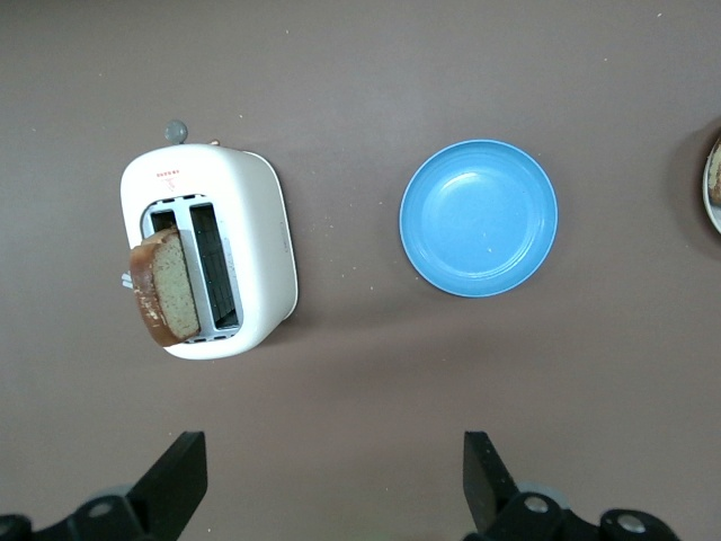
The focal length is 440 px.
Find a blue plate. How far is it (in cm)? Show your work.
Position in the image: (479, 209)
Edges: (400, 218), (557, 218)
Size in pixels = 557 − 400 = 157 px
Actual size ≈ 19.8 cm
Distance = focal length × actual size ÷ size in pixels = 440 × 19.8 ÷ 157 = 55.5 cm
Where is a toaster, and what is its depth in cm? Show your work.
Position in the image: (216, 192)
Edges: (189, 144), (235, 353)
Size in pixels = √((235 − 189)² + (353 − 144)²) = 214 px
Actual size ≈ 21.6 cm
Distance = focal length × actual size ÷ size in pixels = 440 × 21.6 ÷ 214 = 44.4 cm
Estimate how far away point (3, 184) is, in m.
0.608
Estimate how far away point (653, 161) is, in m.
0.550
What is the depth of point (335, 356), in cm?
62.3
